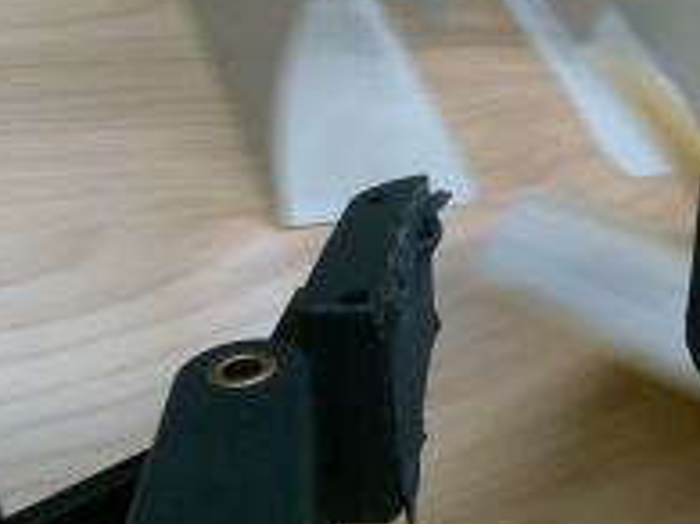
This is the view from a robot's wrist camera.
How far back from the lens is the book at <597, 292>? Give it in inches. Approx. 11.7 in
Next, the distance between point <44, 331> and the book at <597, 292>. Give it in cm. Approx. 19.0 cm
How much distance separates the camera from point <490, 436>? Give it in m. Approx. 0.246 m
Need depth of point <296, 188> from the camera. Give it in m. Approx. 0.275 m
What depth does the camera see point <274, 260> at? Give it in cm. Approx. 25.7 cm
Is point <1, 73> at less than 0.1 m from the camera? Nope
